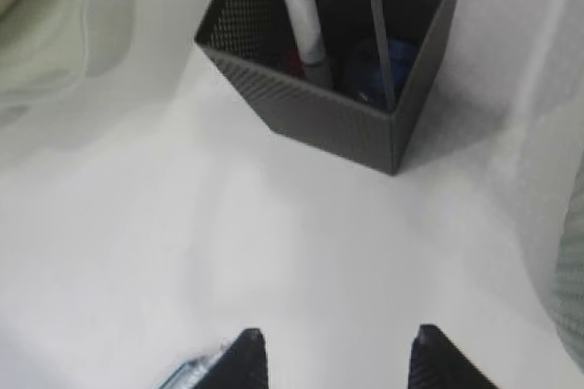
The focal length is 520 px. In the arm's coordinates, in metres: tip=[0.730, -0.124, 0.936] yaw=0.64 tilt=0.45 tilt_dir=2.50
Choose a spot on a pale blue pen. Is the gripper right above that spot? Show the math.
Pale blue pen: pixel (174, 388)
Going straight down, the gripper lands at: (366, 283)
Error right in the picture: about -0.097 m
Error up in the picture: about -0.053 m
Picture right, in the arm's axes = (cos(yaw), sin(yaw)) = (cos(0.64), sin(0.64)) = (0.802, 0.597)
Picture up, in the arm's axes = (-sin(yaw), cos(yaw)) = (-0.597, 0.802)
Move = error right * picture right + error up * picture up = -0.097 * (0.802, 0.597) + (-0.053) * (-0.597, 0.802) = (-0.046, -0.100) m
New position = tip + move = (0.730, -0.124) + (-0.046, -0.100) = (0.684, -0.224) m
Distance to move = sqrt((-0.046)^2 + (-0.100)^2) = 0.110 m
Lined up (within 0.02 m)? 0.110 >= 0.02, so no
